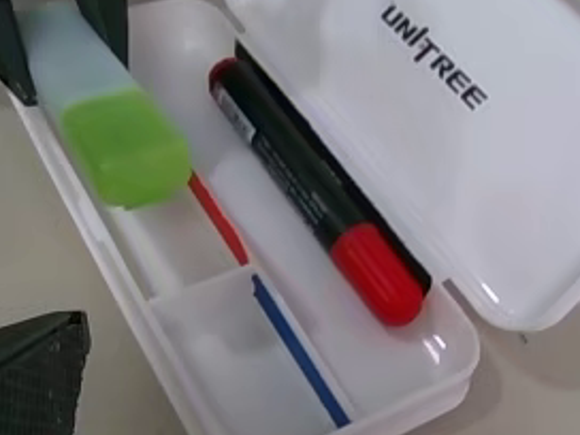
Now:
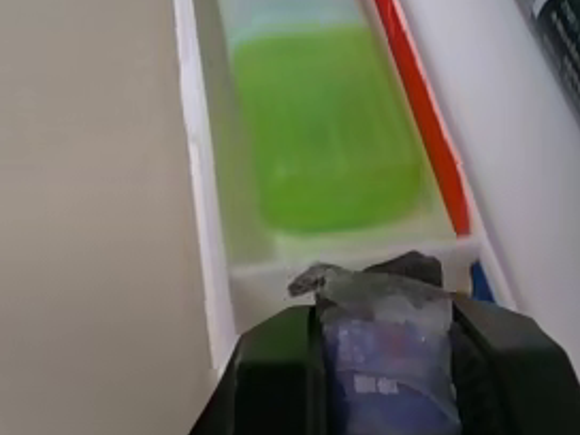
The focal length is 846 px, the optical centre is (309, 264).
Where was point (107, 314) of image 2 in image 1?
hidden
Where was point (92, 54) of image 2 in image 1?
out of view
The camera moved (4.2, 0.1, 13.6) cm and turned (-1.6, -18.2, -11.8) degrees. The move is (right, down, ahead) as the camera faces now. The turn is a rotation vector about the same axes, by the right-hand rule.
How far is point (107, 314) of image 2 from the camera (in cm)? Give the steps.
In image 1: hidden, so can't triangulate
Estimated depth ≈ 14.8 cm
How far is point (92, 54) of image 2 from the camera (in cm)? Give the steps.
In image 1: out of view, so can't triangulate
Estimated depth ≈ 18.4 cm
